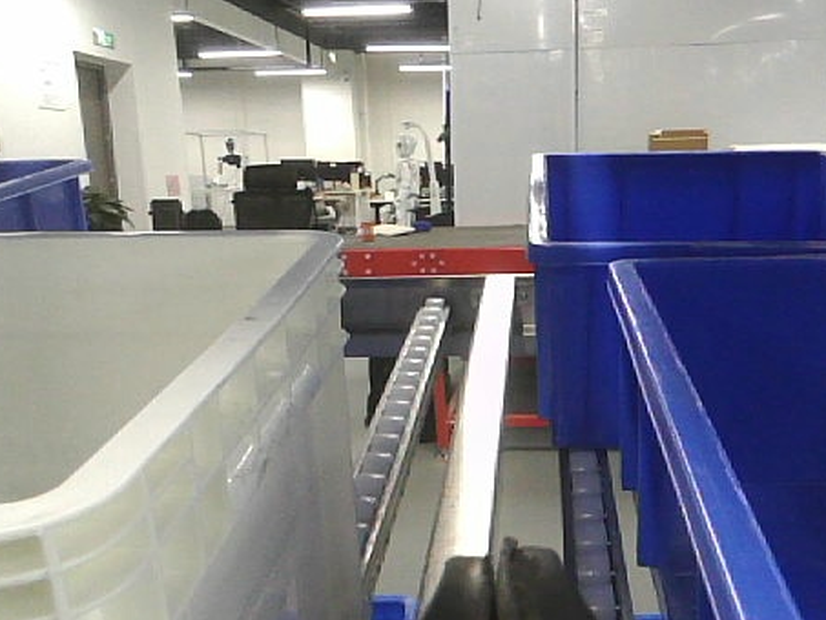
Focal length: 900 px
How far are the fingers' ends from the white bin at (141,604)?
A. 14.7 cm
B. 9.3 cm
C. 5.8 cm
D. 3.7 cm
A.
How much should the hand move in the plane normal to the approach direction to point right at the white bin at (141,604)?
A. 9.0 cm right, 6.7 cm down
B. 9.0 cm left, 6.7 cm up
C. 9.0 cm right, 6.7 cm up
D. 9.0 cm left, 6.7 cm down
D.
